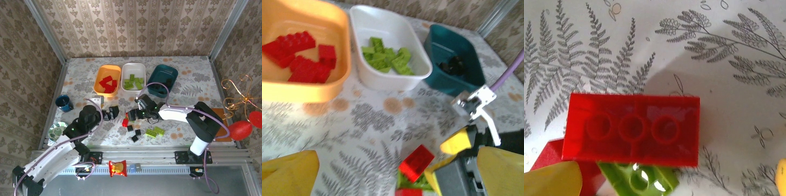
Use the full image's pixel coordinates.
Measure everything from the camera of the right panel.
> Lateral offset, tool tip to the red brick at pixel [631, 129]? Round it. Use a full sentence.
To line the gripper up with the red brick at pixel [631, 129], it needs to move 2 centimetres left.
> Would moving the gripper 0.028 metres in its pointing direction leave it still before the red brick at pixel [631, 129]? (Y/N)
N
